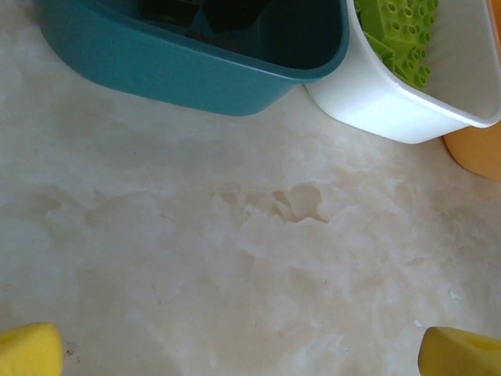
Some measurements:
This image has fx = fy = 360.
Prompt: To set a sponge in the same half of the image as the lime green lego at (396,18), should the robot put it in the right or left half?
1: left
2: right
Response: 2

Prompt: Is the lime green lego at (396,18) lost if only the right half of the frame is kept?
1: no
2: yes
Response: 1

